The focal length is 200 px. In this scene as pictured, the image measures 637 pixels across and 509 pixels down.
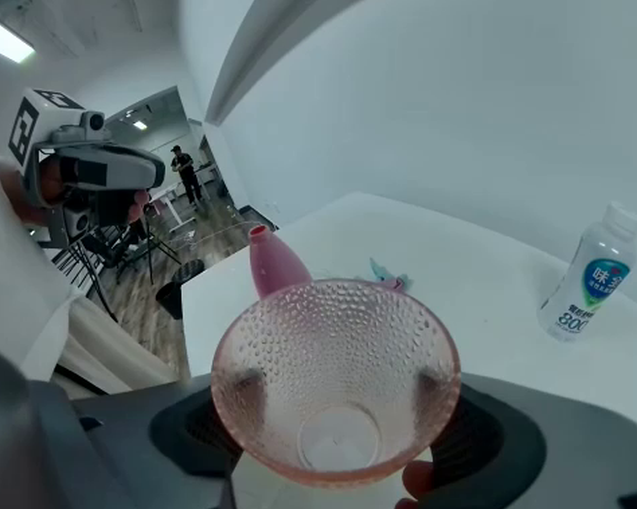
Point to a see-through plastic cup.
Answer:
[336,372]

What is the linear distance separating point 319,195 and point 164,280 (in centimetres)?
235.2

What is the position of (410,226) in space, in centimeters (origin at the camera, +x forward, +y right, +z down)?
(44.2, 21.1, -6.8)

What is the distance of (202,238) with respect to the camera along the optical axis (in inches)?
116.93

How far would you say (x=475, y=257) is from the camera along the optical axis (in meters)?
0.311

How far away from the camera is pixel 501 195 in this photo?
0.329m

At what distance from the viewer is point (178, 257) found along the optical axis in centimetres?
267.6

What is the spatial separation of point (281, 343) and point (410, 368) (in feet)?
0.208

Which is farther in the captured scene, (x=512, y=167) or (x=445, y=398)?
(x=512, y=167)

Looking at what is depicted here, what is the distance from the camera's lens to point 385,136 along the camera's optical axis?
53.2 centimetres

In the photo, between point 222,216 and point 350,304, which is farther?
point 222,216

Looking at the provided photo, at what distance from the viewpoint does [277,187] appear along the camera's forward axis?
1617 mm

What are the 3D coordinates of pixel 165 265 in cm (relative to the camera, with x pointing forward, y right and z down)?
(259.2, -218.6, 11.9)

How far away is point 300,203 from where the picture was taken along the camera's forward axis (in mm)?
1364

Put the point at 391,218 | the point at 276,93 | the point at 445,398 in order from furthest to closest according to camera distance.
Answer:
the point at 276,93
the point at 391,218
the point at 445,398

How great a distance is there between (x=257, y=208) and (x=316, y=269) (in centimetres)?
275.8

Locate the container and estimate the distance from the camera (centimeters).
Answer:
(272,262), 25.5 centimeters

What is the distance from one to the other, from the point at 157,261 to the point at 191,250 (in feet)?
2.305

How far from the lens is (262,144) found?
1443 millimetres
